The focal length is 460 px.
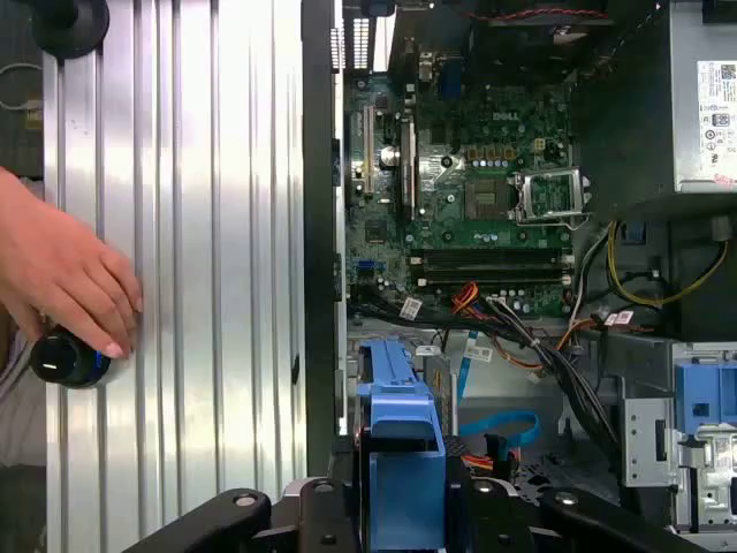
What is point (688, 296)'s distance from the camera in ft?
1.425

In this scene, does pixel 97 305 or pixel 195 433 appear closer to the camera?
pixel 97 305

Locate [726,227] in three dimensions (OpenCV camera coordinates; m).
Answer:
(0.307, -0.046, 0.385)

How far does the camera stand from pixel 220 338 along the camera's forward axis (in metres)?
0.471

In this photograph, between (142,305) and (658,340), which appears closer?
(658,340)

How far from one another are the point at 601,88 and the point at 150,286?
477 millimetres

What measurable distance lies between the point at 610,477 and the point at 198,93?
0.538m

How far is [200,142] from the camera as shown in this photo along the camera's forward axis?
47.2 cm

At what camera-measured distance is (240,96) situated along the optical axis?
0.473m

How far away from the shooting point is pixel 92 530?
1.518 feet

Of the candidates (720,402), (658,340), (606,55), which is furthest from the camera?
(606,55)

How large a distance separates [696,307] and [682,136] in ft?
0.612

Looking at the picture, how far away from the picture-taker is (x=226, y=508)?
103 mm

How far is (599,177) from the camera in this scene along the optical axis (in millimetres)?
417

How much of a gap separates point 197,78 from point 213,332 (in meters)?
0.264

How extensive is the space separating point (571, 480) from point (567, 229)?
0.781ft

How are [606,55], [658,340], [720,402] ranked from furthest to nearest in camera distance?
[606,55] > [658,340] > [720,402]

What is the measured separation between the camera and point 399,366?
0.563 feet

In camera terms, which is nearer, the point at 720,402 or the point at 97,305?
the point at 720,402

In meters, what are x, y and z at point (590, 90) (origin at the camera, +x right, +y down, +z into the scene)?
(0.214, -0.182, 0.432)

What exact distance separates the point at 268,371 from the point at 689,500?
1.193ft

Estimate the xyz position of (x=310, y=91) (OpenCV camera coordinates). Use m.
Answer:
(-0.036, -0.123, 0.296)

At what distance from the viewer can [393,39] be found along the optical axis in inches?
15.83
